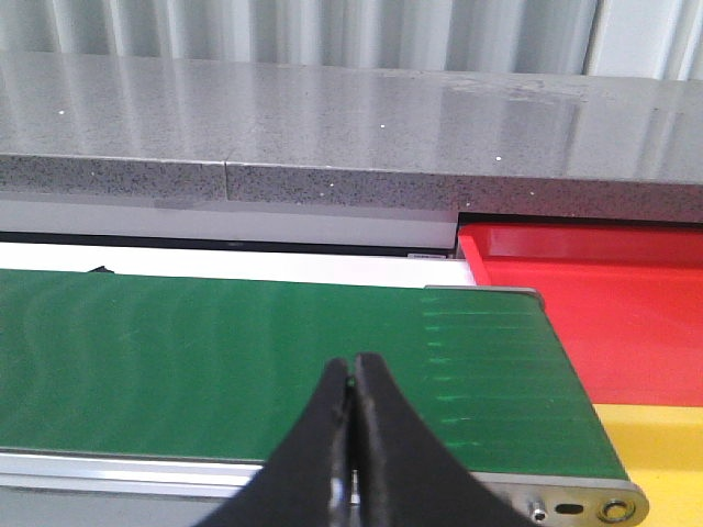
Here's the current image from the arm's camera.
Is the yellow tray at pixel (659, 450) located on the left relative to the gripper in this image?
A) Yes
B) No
B
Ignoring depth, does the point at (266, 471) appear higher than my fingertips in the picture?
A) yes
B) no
B
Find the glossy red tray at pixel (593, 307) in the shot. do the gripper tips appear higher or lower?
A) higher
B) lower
B
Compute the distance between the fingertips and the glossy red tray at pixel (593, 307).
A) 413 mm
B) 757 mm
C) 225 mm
A
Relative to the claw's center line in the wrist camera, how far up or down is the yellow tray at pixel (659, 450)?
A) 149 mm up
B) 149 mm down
B
